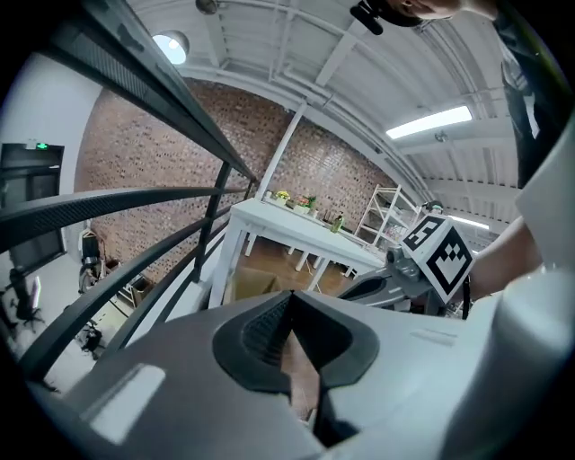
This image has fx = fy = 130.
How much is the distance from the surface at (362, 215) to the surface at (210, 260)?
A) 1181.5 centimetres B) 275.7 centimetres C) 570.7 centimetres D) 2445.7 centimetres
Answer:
B
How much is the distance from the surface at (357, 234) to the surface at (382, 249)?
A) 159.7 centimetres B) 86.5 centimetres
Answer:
B
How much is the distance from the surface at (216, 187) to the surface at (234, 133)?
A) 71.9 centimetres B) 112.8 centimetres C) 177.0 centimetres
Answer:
C
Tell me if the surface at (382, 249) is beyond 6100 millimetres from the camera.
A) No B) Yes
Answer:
A
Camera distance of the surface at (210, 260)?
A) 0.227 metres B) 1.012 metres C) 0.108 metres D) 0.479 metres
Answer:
B
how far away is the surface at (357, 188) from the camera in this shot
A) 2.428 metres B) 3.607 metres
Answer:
A
